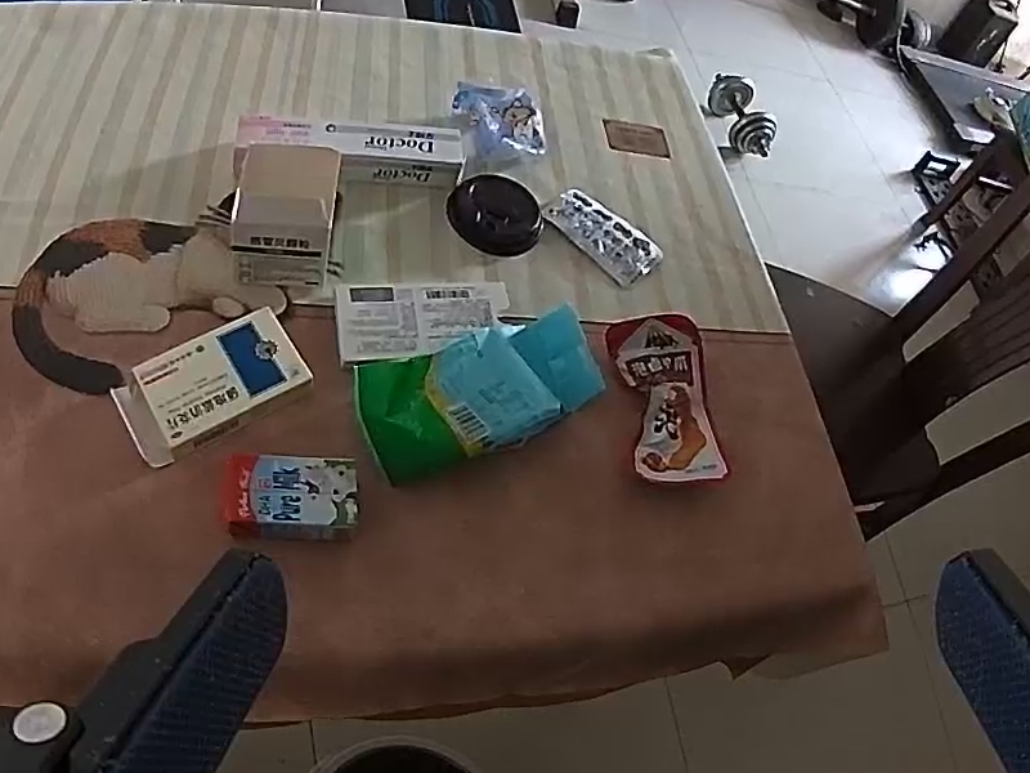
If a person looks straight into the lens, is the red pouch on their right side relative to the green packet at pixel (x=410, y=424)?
no
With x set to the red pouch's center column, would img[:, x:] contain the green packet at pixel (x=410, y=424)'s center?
no
